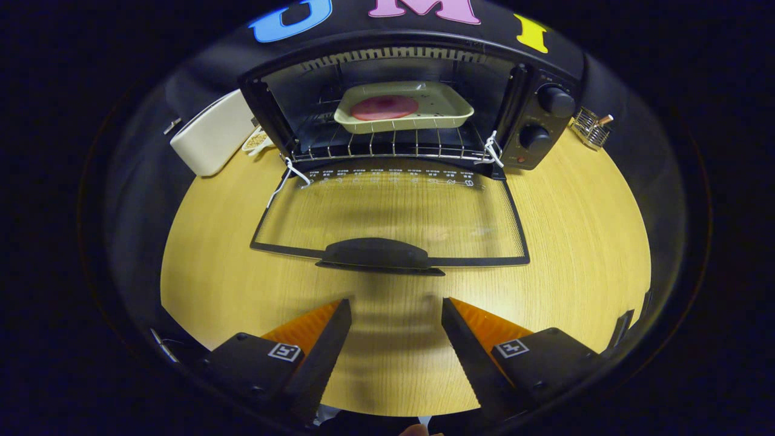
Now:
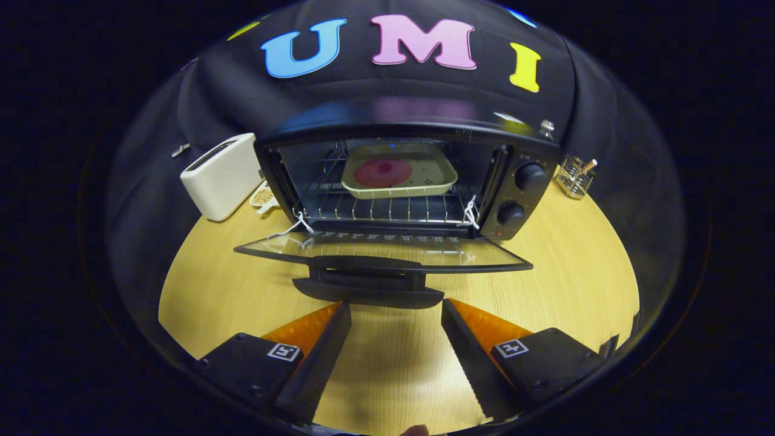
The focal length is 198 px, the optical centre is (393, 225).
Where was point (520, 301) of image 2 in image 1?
[543, 244]
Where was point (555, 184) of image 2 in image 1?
[571, 131]
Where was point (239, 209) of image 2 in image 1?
[232, 159]
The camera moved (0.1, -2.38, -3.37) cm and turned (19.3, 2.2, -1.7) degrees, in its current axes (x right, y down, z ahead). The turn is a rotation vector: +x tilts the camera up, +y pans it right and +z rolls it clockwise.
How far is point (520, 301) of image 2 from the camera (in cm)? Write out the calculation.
Match in image 1: (543, 244)
Lens distortion: too large to triangulate
Depth: about 20.4 cm
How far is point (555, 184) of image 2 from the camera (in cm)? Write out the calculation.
Match in image 1: (571, 131)
Lens distortion: too large to triangulate
Depth: about 38.9 cm
